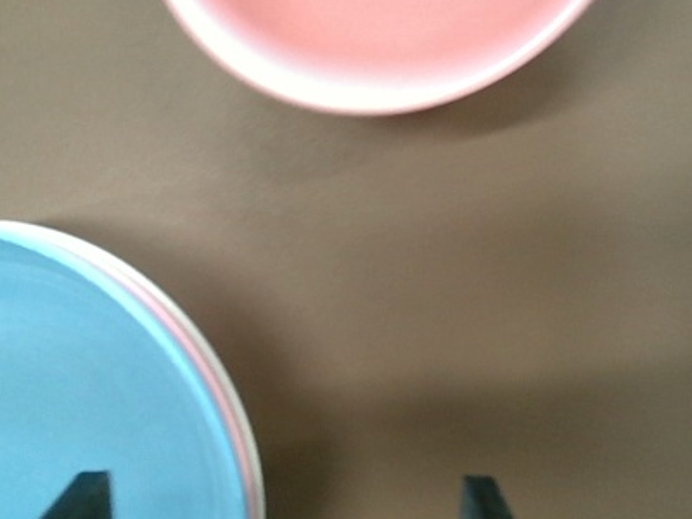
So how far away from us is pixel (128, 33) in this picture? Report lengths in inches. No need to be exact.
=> 10in
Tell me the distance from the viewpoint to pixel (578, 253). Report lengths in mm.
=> 224mm
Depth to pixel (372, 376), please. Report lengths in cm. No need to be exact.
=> 24cm
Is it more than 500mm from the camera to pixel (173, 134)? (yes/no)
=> no
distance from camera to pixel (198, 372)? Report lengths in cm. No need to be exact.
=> 21cm
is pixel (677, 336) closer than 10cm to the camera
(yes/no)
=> no
